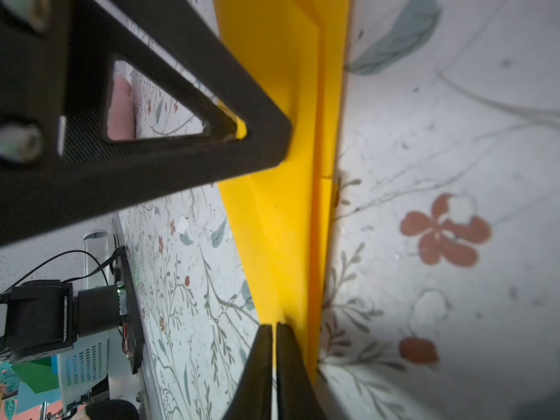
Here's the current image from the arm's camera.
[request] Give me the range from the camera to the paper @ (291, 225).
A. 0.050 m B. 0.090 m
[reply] B
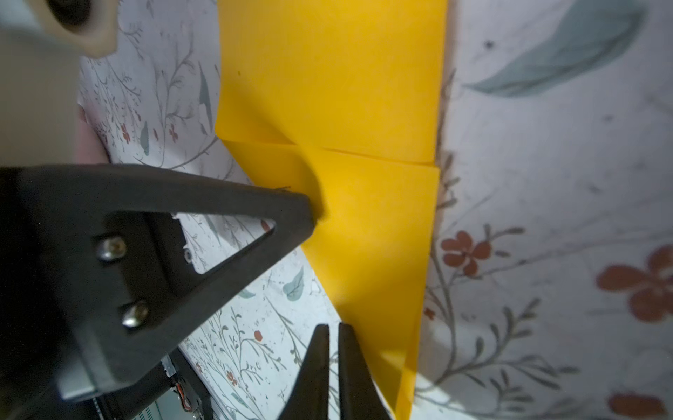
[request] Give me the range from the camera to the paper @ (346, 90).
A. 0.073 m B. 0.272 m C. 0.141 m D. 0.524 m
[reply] A
